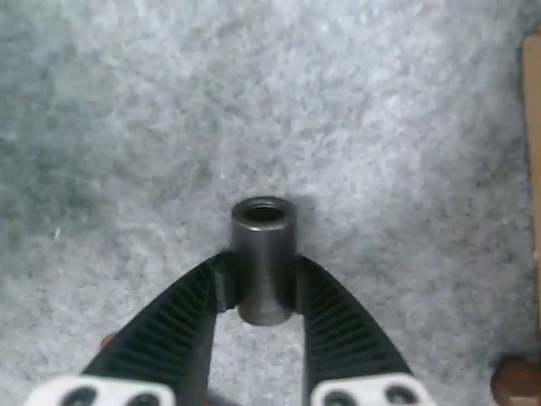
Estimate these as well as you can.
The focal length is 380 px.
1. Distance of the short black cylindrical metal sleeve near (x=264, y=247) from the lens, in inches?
4.0
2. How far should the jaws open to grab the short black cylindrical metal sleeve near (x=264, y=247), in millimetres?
18
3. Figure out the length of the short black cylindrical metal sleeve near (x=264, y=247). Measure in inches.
1.5
